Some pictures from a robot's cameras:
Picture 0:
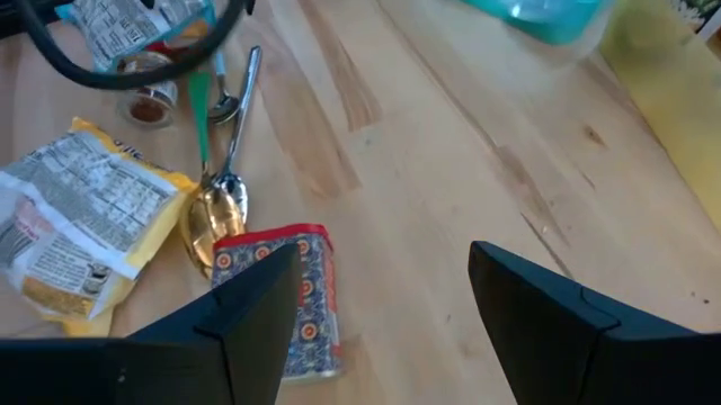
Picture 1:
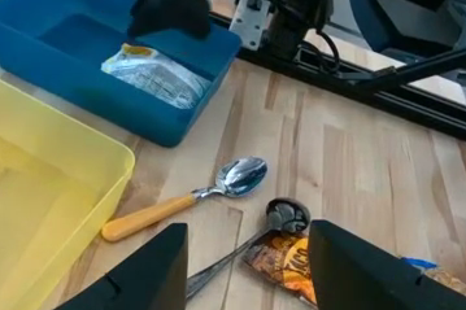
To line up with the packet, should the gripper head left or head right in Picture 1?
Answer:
left
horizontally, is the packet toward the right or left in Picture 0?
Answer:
left
